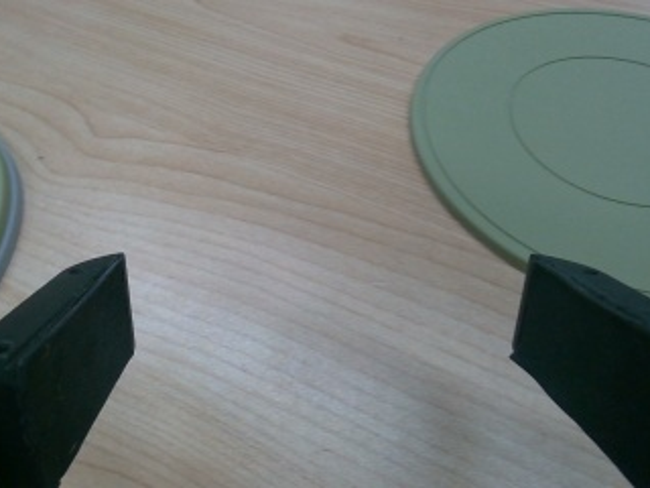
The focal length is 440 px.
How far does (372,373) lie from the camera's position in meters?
0.135

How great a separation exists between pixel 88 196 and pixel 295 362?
4.24 inches

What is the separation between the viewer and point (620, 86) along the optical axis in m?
0.194

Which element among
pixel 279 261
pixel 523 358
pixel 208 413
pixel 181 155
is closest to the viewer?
pixel 523 358

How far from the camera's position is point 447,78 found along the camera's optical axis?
0.197m

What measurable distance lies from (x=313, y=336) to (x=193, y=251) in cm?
5.4

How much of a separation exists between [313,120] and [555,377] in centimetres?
13.9

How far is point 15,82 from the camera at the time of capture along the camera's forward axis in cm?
20.7

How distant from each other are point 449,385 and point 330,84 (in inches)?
5.46

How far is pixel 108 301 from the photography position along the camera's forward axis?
81 mm

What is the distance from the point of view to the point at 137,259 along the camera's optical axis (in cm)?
15.5

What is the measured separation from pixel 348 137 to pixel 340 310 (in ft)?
0.254

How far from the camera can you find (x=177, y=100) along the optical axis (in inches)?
7.81

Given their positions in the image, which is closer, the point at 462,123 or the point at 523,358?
the point at 523,358

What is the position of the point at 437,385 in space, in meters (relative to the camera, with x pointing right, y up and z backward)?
(0.033, -0.042, -0.133)

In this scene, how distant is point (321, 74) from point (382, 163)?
0.200 ft

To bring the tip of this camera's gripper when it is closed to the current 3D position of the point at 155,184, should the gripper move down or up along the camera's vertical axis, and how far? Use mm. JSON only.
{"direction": "up", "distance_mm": 31}

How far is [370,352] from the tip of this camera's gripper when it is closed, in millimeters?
40

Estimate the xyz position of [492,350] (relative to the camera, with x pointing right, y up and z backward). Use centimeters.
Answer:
(5.1, -3.3, -13.9)

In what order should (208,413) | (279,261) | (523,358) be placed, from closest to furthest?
(523,358)
(208,413)
(279,261)

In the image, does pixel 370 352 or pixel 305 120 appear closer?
pixel 370 352

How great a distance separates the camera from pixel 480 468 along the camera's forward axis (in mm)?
122

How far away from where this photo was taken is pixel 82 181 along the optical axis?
0.568 feet

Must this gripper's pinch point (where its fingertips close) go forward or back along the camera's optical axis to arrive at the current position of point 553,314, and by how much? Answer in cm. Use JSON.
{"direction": "back", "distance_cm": 2.6}

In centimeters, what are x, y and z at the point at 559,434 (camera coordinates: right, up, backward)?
(6.4, -5.3, -12.8)

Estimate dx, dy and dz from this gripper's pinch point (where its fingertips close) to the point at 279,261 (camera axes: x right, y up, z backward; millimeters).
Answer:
(-15, 0, -42)

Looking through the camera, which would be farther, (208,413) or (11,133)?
(11,133)
